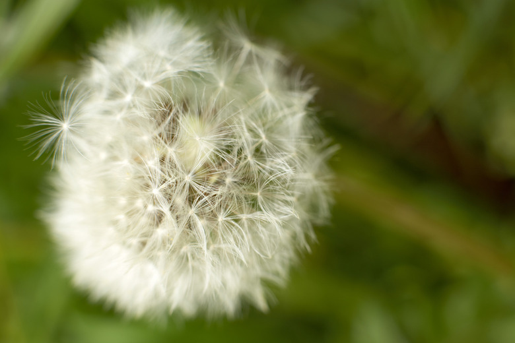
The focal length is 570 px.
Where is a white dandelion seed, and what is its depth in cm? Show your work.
Position in the image: (182, 169)
Edges: (171, 11), (193, 314)
Apparent size = sqrt((193 - 171)^2 + (314 - 11)^2) = 304 px
Physical size ≈ 4.3 cm
Depth = focal length * physical size / apparent size = 570 * 4.3 / 304 = 8.1 cm
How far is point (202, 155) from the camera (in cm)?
7.6
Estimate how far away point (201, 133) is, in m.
0.077
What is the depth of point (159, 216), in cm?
7.8
